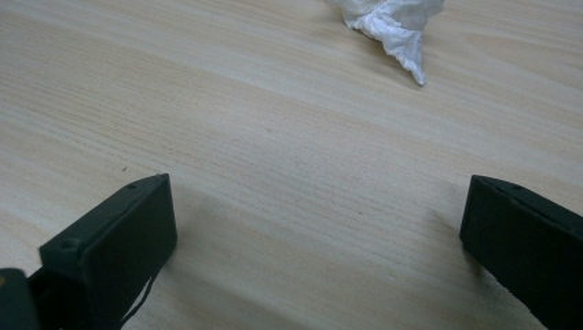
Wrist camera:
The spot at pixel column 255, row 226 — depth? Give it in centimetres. About 10.0 cm
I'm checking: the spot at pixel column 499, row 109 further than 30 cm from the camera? No
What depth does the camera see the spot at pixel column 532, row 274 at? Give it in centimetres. About 6.5 cm
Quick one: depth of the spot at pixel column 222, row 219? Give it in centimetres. About 10.1 cm
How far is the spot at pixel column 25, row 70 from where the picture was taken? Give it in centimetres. About 13.1 cm
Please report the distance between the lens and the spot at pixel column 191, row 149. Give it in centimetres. About 11.3 cm
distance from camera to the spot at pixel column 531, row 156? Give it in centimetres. About 11.2 cm
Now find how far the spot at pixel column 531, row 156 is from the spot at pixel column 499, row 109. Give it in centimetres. About 2.2 cm
